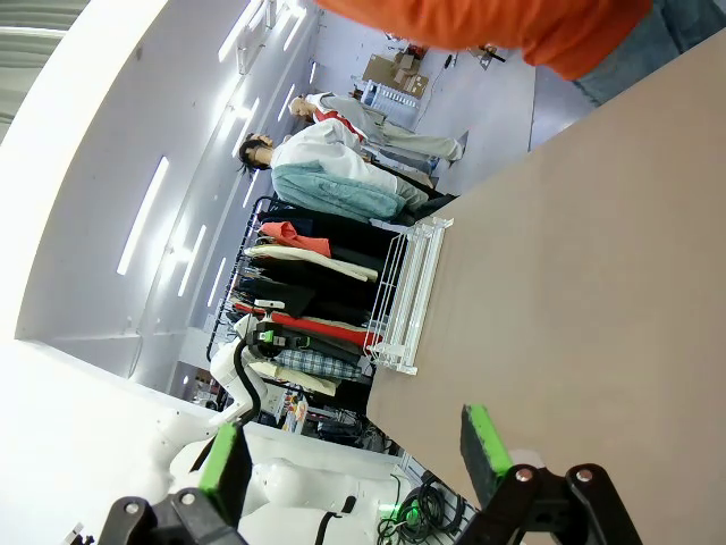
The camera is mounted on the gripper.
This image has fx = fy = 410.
dist the spot at 119,521 to the spot at 509,474 in cm? Just the number.
9.6
I'm trying to tell which is farther from the camera, the spot at 509,474 or the spot at 705,162.
spot at 705,162
What's the camera depth reading for the spot at 119,521 in cm? Just the number.
7.4
